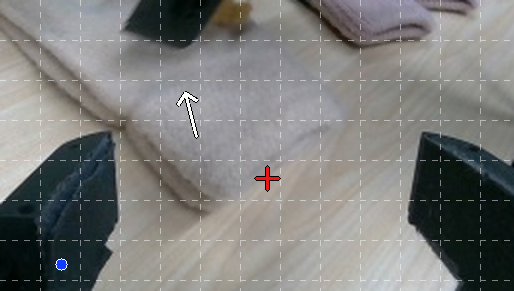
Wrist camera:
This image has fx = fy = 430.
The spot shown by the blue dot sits 69 mm from the camera.
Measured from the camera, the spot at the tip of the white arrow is 174 mm away.
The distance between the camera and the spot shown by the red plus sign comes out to 192 mm.
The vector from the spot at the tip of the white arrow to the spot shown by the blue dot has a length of 113 mm.
